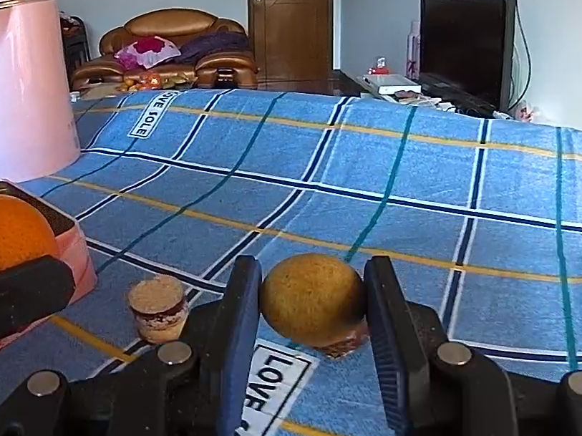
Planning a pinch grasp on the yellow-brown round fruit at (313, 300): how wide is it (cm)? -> 2.7
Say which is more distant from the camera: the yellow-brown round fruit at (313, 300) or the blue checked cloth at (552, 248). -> blue checked cloth
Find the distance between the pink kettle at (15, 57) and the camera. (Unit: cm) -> 40.1
